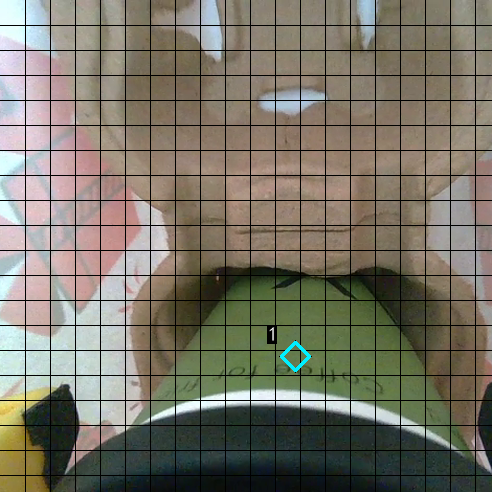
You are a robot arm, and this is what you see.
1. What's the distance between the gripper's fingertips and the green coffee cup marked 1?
1.2 inches
